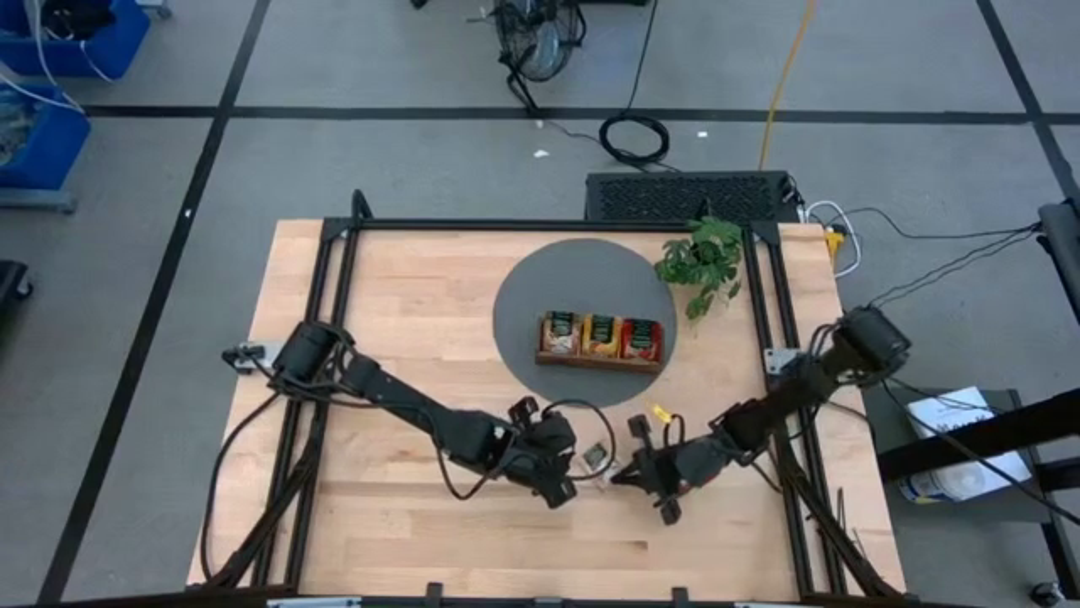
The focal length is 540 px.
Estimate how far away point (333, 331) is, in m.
0.698
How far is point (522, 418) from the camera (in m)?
0.902
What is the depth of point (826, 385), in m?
0.677
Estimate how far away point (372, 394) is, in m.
0.675
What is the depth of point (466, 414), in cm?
74.5
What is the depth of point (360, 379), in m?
0.667
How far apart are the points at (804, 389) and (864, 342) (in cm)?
9.4
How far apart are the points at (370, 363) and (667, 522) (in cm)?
52.1
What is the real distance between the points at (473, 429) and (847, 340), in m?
0.504
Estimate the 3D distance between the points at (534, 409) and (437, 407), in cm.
21.5
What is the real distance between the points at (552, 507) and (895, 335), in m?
0.534
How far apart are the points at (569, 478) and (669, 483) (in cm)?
15.3
